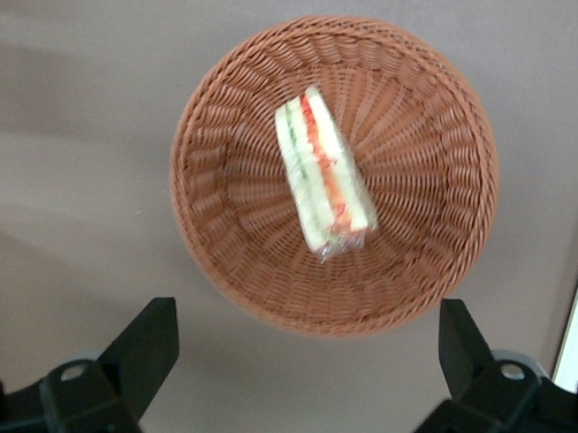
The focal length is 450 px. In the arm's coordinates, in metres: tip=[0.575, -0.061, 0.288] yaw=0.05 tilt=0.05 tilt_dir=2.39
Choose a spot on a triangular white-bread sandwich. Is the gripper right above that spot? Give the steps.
Triangular white-bread sandwich: pixel (324, 182)
Going straight down, the gripper lands at: (336, 202)
Gap right in the picture ≈ -0.009 m
Gap up in the picture ≈ 0.012 m
Picture right, in the arm's axes = (cos(yaw), sin(yaw)) = (cos(0.05), sin(0.05)) = (0.999, 0.050)
Picture up, in the arm's axes = (-sin(yaw), cos(yaw)) = (-0.050, 0.999)
Move = gap right × picture right + gap up × picture up = -0.009 × (0.999, 0.050) + 0.012 × (-0.050, 0.999) = (-0.010, 0.012) m
New position = tip + move = (0.575, -0.061) + (-0.010, 0.012) = (0.565, -0.049) m
Length of the move = √((-0.010)² + 0.012²) = 0.016 m
Lined up (within 0.02 m)? 0.016 < 0.02, so yes
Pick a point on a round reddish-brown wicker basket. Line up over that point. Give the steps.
Round reddish-brown wicker basket: pixel (227, 122)
Going straight down, the gripper lands at: (336, 202)
Gap right in the picture ≈ -0.107 m
Gap up in the picture ≈ 0.057 m
Picture right, in the arm's axes = (cos(yaw), sin(yaw)) = (cos(0.05), sin(0.05)) = (0.999, 0.050)
Picture up, in the arm's axes = (-sin(yaw), cos(yaw)) = (-0.050, 0.999)
Move = gap right × picture right + gap up × picture up = -0.107 × (0.999, 0.050) + 0.057 × (-0.050, 0.999) = (-0.110, 0.052) m
New position = tip + move = (0.575, -0.061) + (-0.110, 0.052) = (0.465, -0.009) m
Length of the move = √((-0.110)² + 0.052²) = 0.122 m
Already lined up (within 0.02 m)? 0.122 ≥ 0.02, so no
